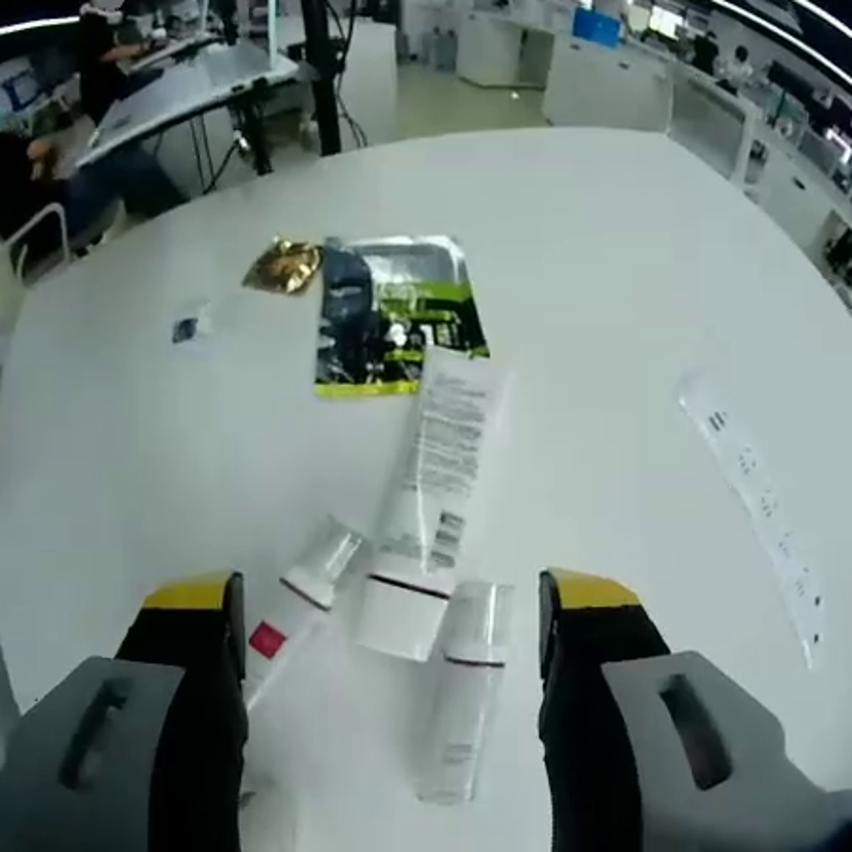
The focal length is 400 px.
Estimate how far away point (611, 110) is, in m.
1.549
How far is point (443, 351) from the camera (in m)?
0.262
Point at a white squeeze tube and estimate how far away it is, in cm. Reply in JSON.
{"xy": [413, 568], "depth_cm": 17.3}
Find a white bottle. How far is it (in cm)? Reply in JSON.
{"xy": [472, 649], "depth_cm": 15.5}
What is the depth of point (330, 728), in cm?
15.5
